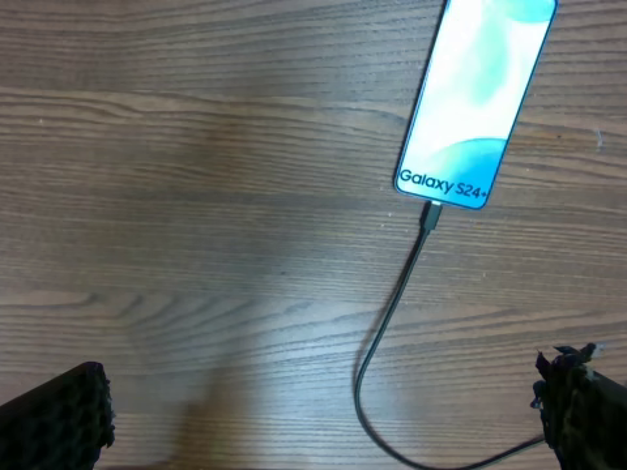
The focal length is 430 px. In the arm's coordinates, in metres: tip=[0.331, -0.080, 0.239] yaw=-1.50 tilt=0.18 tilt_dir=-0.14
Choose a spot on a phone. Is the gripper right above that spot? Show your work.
Phone: at (491, 33)
Where the gripper would land: (301, 192)
Gap right in the image ≈ 0.133 m
Gap up in the image ≈ 0.116 m
Image right, in the arm's axes = (cos(yaw), sin(yaw)) = (cos(-1.50), sin(-1.50)) = (0.071, -0.997)
Image up, in the arm's axes = (-sin(yaw), cos(yaw)) = (0.997, 0.071)
Move = gap right * image right + gap up * image up = 0.133 * (0.071, -0.997) + 0.116 * (0.997, 0.071) = (0.125, -0.124) m
Target = tip + move = (0.331, -0.080) + (0.125, -0.124) = (0.456, -0.204) m
Distance to move = sqrt(0.125^2 + (-0.124)^2) = 0.176 m
Lined up (within 0.02 m)? 0.176 >= 0.02, so no
